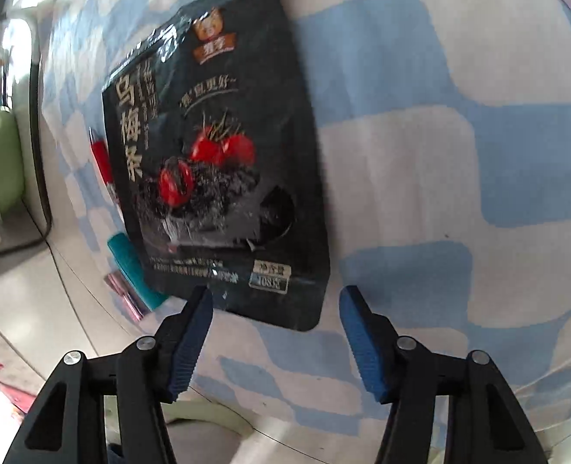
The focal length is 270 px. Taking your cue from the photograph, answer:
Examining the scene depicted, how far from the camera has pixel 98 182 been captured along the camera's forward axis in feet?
0.656

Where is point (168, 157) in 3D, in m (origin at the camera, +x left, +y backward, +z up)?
(0.063, -0.131, 0.040)

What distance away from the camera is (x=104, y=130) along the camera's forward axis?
0.162 meters

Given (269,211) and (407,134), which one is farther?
(269,211)

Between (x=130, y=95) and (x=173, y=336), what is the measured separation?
141mm

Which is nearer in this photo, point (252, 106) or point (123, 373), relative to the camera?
point (123, 373)

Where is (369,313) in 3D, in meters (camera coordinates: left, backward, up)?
(-0.032, -0.096, -0.031)

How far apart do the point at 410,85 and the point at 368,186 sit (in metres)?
0.041

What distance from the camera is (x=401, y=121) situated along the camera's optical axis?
0.080 metres

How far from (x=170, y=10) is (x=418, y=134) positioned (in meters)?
0.136

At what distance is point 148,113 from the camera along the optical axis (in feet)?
0.415

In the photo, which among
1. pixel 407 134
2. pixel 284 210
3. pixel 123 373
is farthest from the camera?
pixel 284 210

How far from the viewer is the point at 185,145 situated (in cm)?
12.1

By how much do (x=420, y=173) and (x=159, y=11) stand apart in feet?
0.513

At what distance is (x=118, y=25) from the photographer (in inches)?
4.56

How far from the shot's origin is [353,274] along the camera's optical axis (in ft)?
0.385

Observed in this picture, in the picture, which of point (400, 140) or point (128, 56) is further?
point (128, 56)

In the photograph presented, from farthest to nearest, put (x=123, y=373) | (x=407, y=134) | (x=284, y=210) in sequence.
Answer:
(x=284, y=210), (x=407, y=134), (x=123, y=373)

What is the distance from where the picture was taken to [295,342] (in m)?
0.158

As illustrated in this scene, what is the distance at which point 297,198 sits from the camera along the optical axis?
0.109 m

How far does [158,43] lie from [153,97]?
1.24 inches

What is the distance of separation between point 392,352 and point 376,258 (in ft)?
0.146

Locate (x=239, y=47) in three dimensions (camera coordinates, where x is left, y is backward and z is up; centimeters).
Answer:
(1.8, -8.9, 7.5)
